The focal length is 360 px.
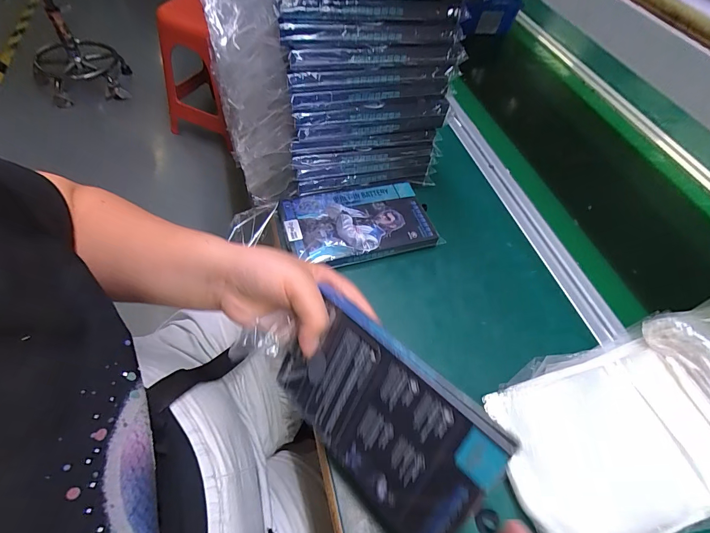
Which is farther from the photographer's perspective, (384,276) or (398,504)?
(384,276)

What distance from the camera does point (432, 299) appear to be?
383mm

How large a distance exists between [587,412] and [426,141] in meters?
0.312

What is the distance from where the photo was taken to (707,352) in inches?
12.31

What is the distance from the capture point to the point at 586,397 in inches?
12.38

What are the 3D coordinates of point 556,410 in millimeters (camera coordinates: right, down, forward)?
(173, 123, 306)

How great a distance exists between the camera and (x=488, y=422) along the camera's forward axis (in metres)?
0.188

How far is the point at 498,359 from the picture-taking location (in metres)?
0.347

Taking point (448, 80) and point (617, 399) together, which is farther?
point (448, 80)

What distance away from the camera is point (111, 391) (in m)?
0.193

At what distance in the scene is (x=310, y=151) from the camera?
1.254 feet

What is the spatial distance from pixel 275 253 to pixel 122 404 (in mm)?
130

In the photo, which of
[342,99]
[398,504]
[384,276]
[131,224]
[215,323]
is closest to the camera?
[398,504]

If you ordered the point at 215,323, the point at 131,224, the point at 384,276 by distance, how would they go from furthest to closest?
the point at 215,323 > the point at 384,276 > the point at 131,224

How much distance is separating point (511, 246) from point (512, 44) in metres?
0.626

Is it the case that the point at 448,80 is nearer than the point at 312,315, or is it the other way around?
the point at 312,315

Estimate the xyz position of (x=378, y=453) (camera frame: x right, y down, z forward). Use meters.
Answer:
(0.015, 0.120, 0.229)

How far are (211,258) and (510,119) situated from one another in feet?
2.850

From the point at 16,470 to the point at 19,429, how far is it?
1.7cm

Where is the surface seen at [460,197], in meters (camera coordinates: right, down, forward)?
(0.136, -0.089, 0.460)

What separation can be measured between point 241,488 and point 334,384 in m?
0.156

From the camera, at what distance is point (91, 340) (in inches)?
7.80

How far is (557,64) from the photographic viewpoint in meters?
0.728
